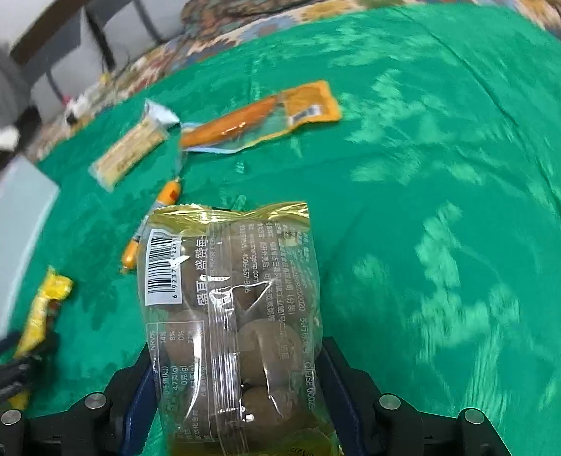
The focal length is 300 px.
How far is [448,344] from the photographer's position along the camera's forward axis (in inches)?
5.26

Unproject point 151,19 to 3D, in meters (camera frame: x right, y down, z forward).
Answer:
(-0.488, -0.892, 0.964)

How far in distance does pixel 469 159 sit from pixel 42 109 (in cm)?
188.5

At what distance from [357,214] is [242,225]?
0.109 metres

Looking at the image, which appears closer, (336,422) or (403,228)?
(336,422)

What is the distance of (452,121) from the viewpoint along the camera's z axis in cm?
21.4

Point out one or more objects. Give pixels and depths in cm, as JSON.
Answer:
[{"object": "egg pack", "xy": [233, 332], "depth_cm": 8.9}]

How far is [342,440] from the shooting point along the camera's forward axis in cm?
6.9

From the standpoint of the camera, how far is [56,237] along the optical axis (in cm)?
34.7

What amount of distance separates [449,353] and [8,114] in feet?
7.295

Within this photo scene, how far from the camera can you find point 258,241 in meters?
0.105

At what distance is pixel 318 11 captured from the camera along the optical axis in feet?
2.217

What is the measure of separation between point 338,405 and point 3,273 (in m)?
0.480

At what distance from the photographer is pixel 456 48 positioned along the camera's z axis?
272mm

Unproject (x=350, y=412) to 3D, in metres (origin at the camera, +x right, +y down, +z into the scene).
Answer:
(0.020, 0.048, 0.069)

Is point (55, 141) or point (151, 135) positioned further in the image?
point (55, 141)

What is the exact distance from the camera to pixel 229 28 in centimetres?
79.9

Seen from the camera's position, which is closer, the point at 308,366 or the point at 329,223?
the point at 308,366
